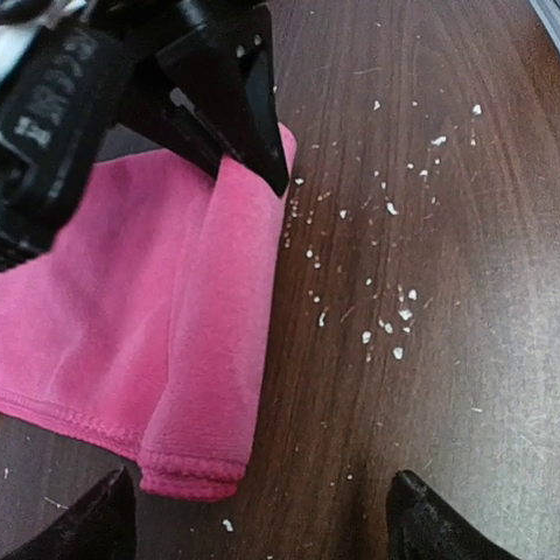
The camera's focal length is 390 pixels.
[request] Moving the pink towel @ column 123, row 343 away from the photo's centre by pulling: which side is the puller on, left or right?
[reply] left
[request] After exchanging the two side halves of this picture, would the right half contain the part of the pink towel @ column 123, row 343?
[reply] yes
